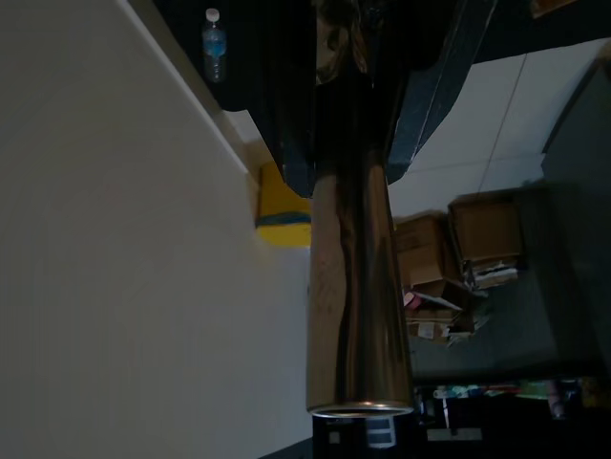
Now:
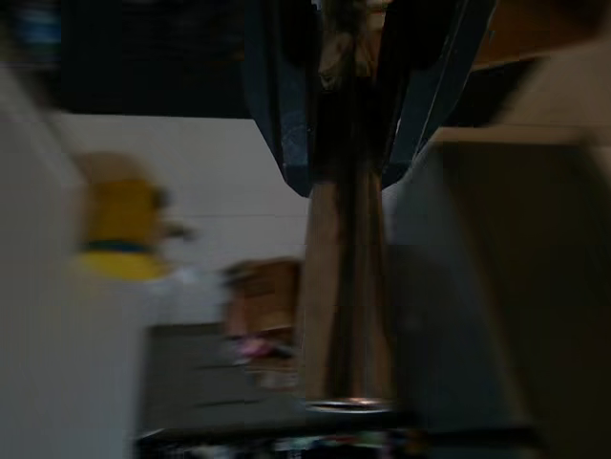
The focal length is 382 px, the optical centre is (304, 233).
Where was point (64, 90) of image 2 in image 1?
[229, 92]
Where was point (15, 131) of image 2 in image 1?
[202, 135]
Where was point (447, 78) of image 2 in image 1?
on the gripper
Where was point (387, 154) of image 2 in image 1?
on the gripper
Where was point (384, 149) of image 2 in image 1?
on the gripper
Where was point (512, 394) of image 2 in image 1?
out of view
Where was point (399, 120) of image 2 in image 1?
on the gripper
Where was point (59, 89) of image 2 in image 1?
[225, 92]
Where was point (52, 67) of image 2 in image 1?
[219, 75]
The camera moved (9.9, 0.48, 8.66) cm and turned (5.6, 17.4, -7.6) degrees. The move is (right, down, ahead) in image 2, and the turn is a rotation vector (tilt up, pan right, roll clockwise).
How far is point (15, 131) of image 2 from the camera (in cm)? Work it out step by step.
Same point in image 1: (202, 135)
Lens distortion: small
With the camera's turn undone = (202, 135) rotated by (-5.6, -17.4, 7.6) degrees = (81, 142)
Disparity in x = 81 - 15 = 66 px
Pixels from centre = 81 - 304 = -223 px
Depth = (focal length * move right - pixels from centre * move ahead) / disparity = (382 * 9.9 - (-223) * 8.66) / 66 = (3781.8 - (-1931.18)) / 66 = 5712.98 / 66 = 86.6 cm
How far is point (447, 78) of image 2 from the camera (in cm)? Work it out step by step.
Same point in image 1: it moves with the camera, so can't triangulate
Depth by eye ~ 6.5 cm
